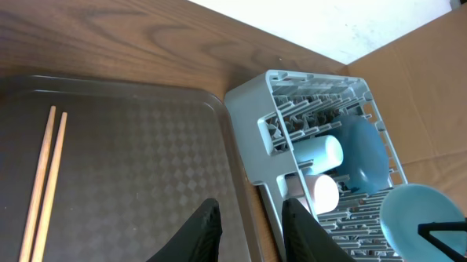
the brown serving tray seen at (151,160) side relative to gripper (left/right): left
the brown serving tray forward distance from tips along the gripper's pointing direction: 8 in
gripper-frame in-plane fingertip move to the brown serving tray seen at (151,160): 5 in to the left / 5 in down
